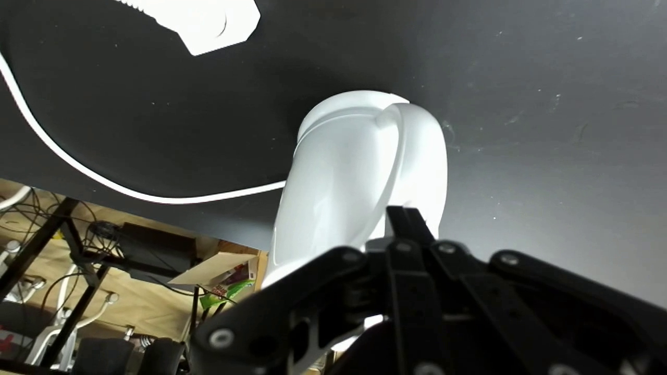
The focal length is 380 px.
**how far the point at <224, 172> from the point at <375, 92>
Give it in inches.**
Somewhere around 7.9 inches.

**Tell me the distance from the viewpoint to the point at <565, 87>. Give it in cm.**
I'd say 30.7 centimeters.

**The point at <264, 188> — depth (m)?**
It's about 0.439 meters away.

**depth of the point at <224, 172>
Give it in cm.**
43.0 centimeters, roughly.

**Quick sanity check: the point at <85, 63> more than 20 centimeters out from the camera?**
yep

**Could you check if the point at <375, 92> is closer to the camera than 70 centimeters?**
yep

